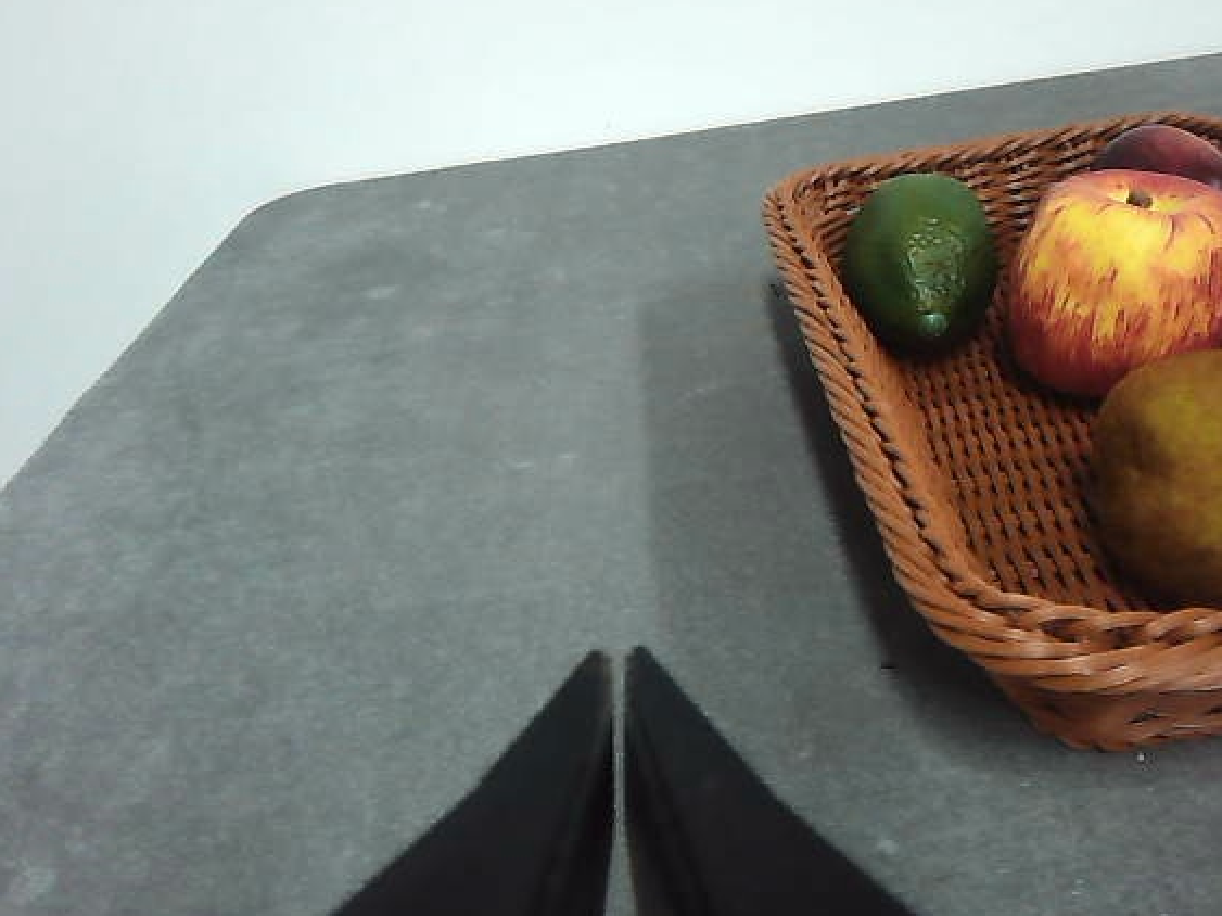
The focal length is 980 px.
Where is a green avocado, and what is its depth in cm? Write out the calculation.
Position in the image: (923, 255)
Opposite edges: (875, 189), (970, 332)
Apparent size = √((970 − 875)² + (332 − 189)²) = 172 px
Real size ≈ 6.7 cm
Depth = focal length × real size / apparent size = 980 × 6.7 / 172 = 38.2 cm
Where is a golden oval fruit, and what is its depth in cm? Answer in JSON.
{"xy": [1201, 474], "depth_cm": 23.8}
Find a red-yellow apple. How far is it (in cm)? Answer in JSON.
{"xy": [1125, 278], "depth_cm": 29.9}
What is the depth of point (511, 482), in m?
0.365
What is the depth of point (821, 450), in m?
0.354
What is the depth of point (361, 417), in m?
0.422
